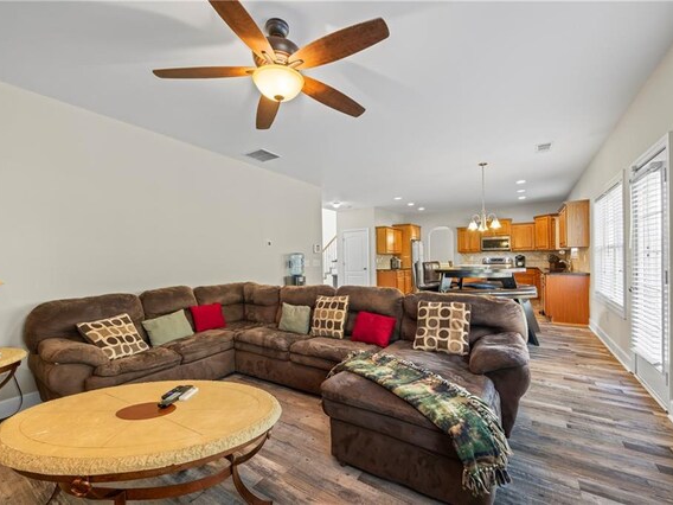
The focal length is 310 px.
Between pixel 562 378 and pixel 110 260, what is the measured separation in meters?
4.88

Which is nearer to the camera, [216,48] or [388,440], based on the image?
[388,440]

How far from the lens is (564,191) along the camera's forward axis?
6924 millimetres

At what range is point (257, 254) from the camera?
499cm

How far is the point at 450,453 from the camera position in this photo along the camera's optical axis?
4.98 ft

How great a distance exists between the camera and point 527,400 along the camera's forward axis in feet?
8.74

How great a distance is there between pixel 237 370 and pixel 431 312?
7.47 feet

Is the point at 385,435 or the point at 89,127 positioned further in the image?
the point at 89,127

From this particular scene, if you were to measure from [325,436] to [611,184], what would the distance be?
434 centimetres

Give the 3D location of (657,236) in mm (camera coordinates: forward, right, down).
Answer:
(2533, 2738, -137)

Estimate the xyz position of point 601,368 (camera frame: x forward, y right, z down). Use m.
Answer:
(3.29, 2.92, 1.27)

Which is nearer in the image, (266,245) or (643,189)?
(643,189)

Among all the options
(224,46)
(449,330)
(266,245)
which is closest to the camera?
(224,46)

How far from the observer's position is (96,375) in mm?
2469

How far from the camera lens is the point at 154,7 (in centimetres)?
182

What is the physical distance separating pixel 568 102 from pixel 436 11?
1.97 metres

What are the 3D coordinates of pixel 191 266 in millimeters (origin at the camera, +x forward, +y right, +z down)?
(4061, -1901, 179)

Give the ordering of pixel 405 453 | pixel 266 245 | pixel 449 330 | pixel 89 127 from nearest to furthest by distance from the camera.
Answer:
pixel 405 453 < pixel 449 330 < pixel 89 127 < pixel 266 245

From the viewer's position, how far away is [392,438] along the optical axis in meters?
1.72

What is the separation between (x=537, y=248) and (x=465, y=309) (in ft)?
22.3

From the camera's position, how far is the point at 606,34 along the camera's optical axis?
2.01 meters

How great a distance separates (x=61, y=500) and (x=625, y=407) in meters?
4.01

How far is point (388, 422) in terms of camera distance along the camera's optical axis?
1708mm
